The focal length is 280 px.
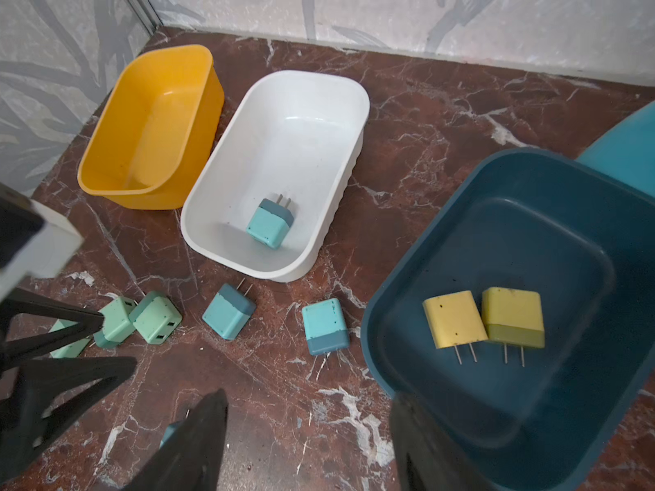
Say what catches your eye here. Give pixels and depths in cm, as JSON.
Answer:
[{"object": "white box", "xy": [304, 128], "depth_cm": 39.7}, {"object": "navy box", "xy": [559, 212], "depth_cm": 29.3}]

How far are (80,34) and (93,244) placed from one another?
410 millimetres

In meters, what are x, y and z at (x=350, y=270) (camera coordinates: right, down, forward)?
(0.024, 0.027, 0.320)

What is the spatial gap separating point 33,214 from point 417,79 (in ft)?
1.44

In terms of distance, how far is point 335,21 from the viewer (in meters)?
0.46

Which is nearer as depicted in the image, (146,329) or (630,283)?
(630,283)

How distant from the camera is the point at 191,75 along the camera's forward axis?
44.3cm

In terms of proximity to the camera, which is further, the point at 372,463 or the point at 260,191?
the point at 260,191

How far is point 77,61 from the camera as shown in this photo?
1.646 feet

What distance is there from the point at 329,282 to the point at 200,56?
377 mm

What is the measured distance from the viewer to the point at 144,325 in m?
0.30

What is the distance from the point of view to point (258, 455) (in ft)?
0.88

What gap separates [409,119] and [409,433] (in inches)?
14.72

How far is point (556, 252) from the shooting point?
293 millimetres

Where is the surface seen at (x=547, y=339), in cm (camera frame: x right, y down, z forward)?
(19.9, 8.0, 26.8)

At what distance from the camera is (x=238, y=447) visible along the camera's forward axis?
0.891 feet

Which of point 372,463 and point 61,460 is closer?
point 372,463

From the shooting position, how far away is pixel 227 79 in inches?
18.38
